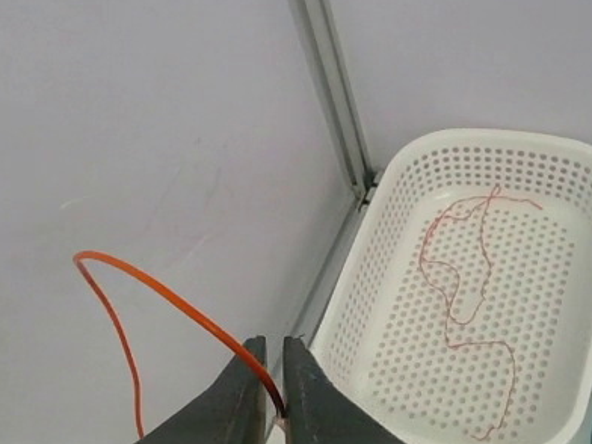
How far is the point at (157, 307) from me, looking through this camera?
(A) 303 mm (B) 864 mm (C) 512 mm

C

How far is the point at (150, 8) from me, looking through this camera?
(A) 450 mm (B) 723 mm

A

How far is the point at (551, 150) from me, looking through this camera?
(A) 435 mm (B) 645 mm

B

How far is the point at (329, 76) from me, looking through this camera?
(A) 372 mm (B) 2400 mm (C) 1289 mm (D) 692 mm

D

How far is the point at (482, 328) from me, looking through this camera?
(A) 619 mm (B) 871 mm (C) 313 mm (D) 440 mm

A

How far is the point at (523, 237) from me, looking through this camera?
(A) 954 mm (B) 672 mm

B

